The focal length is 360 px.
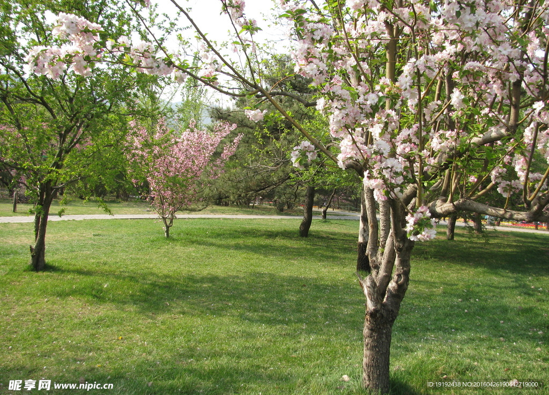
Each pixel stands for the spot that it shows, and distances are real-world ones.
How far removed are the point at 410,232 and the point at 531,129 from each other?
1.39 metres

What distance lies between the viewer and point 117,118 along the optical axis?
24.8 feet

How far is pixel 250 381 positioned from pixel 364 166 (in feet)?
7.92

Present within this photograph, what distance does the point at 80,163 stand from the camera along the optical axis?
23.6 feet

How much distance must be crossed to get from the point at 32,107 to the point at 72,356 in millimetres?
5487

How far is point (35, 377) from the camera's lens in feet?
11.6

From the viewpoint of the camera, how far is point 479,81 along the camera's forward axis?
3061mm

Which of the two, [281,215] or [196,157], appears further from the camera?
[281,215]

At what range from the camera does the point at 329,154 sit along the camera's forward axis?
9.04 ft

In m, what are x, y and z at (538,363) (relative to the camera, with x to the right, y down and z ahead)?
(2.86, 1.80, 3.96)

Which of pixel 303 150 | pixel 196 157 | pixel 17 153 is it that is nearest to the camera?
pixel 303 150

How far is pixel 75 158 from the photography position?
7172mm

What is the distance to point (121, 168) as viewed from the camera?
773 centimetres

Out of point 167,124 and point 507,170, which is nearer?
point 507,170

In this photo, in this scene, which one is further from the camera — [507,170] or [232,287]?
[232,287]

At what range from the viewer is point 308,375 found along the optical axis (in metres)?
3.68

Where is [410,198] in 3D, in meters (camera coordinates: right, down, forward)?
(1.15, 0.00, 3.10)

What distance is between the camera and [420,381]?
346 cm

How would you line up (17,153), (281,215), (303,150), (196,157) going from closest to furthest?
(303,150) → (17,153) → (196,157) → (281,215)

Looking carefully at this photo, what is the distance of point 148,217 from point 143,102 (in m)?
9.00

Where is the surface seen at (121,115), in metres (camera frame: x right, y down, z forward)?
(-3.15, -1.70, 7.55)

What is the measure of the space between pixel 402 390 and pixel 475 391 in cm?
69

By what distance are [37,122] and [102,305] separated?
12.1 feet
